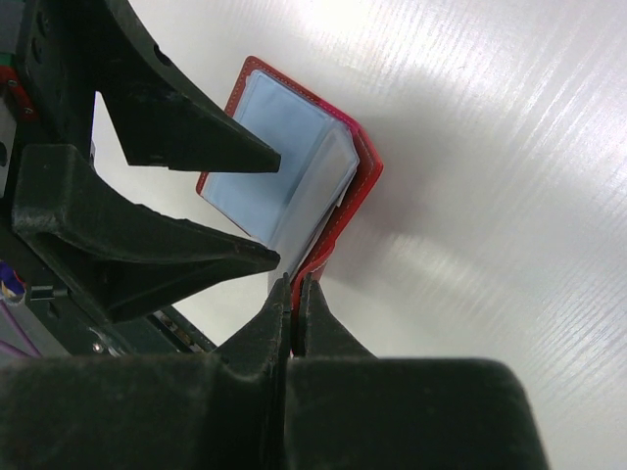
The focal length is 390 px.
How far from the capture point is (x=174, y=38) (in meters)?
0.268

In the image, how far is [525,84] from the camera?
0.177 m

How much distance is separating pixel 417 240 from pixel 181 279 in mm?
126

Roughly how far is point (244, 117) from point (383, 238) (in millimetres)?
115

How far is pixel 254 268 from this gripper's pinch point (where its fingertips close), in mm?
40

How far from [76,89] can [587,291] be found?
0.231 metres

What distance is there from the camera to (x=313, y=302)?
0.381 ft

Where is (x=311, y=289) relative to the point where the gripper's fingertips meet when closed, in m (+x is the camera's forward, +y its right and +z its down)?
(-0.019, 0.004, -0.002)

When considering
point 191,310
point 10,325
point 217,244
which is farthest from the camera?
point 10,325

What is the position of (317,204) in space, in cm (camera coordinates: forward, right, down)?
(18.7, 0.1, -1.6)

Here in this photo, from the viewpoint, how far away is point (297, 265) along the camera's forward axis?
18.9 cm

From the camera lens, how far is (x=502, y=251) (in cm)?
19.6

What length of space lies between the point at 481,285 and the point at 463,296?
1.1cm

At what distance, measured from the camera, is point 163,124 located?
171 mm

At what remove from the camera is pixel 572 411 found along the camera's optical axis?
195 millimetres

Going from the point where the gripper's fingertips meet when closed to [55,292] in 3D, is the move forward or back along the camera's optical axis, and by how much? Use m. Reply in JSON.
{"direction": "back", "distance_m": 0.026}

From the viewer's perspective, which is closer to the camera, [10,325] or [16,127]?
[16,127]

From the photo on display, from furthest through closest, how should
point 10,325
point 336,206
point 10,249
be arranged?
point 10,325 → point 336,206 → point 10,249

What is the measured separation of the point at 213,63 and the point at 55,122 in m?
0.168

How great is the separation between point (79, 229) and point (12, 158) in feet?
0.137

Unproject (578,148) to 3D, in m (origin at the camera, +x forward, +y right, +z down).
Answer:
(0.172, 0.119, -0.040)

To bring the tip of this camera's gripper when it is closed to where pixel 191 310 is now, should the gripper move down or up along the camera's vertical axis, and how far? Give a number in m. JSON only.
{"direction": "down", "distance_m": 0.041}

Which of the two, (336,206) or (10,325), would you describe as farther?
(10,325)

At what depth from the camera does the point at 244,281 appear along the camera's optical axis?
283 mm

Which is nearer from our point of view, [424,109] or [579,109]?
[579,109]

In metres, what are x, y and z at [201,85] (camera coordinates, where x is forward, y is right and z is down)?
(0.266, -0.080, -0.105)

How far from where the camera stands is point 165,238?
0.127 meters
